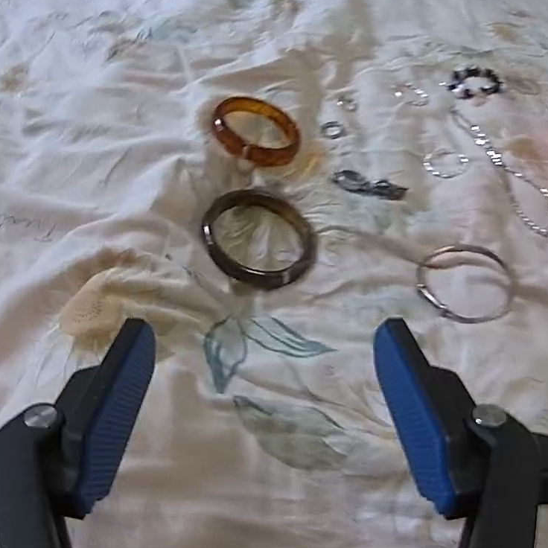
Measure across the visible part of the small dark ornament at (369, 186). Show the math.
Real span ≈ 5.9 cm
Edges: (333, 177), (404, 195)
Span in pixels = √((404 − 333)² + (195 − 177)²) = 73 px
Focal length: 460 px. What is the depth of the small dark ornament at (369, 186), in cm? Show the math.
Depth = focal length × real span ÷ span in pixels = 460 × 5.9 ÷ 73 = 37.2 cm
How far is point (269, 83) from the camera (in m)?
0.43
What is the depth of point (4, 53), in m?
0.51
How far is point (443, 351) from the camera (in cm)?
24.0
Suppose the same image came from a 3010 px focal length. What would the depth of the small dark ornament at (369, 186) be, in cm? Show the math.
Depth = focal length × real span ÷ span in pixels = 3010 × 5.9 ÷ 73 = 243.3 cm
